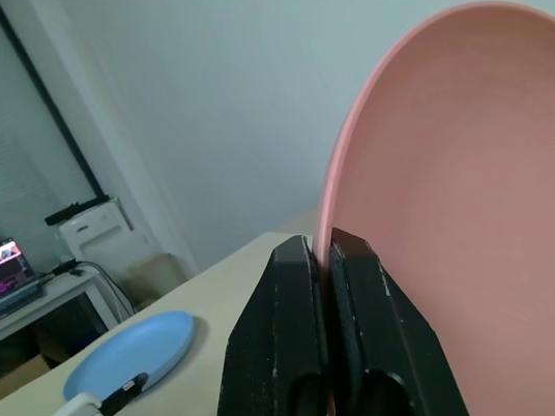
Which one is less deep in the scene, point (304, 313) or point (514, 35)?
Options: point (514, 35) | point (304, 313)
point (304, 313)
i need the depth for point (451, 189)
Options: 5.3 cm | 3.3 cm | 13.5 cm | 8.5 cm
13.5 cm
Give me the depth of the pink plate located at (470, 199).
Options: 21.6 cm | 13.8 cm
13.8 cm
Is point (442, 300) nearer to the point the photo was taken from than point (492, 134)?
Options: No | Yes
Yes
In this picture, how far from the camera is point (419, 125)?
Options: 18.0 cm | 12.8 cm | 9.1 cm
12.8 cm
